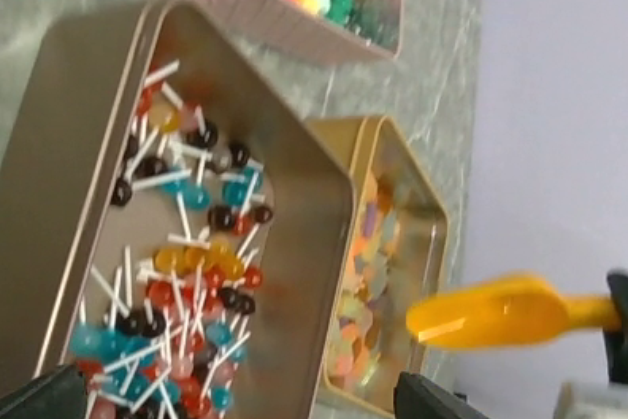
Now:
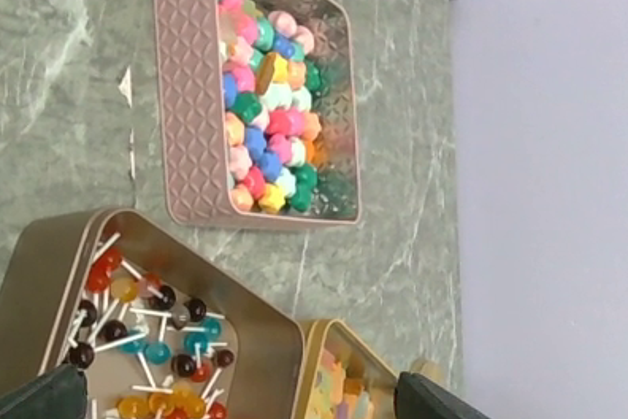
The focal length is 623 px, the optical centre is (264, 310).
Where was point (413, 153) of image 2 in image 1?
[443, 14]
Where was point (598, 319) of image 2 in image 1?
[612, 225]
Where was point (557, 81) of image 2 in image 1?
out of view
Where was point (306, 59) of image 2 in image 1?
out of view
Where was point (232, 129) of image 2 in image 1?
out of view
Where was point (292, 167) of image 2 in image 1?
out of view
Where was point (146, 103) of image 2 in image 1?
out of view
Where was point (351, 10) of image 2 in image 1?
out of view
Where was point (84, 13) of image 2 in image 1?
out of view
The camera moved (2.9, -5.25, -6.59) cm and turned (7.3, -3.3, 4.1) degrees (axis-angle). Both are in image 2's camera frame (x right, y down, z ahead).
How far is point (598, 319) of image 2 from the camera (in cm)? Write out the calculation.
Same point in image 1: (612, 225)
Lens distortion: small
Without the rotation = (612, 225) rotated by (-7.3, 3.3, -4.1) degrees = (652, 277)
Parallax in x = 652 − 598 = 54 px
Pixels from centre = 652 − 264 = 388 px
Depth = (focal length × move right − pixels from centre × move ahead) / parallax = (623 × 2.9 − 388 × (-6.59)) / 54 = (1806.7 − (-2556.92)) / 54 = 4363.62 / 54 = 80.8 cm
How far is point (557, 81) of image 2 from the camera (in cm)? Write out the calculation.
Same point in image 1: out of view, so can't triangulate
Estimated depth ≈ 81.5 cm
